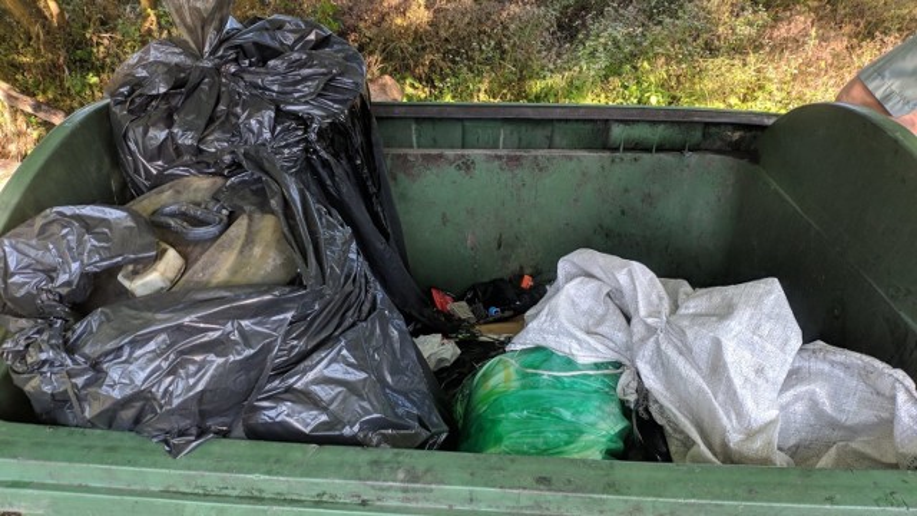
est. distance the crumpled black plastic bag at <271, 116> to the green plastic bag at <542, 407> - 0.6m.
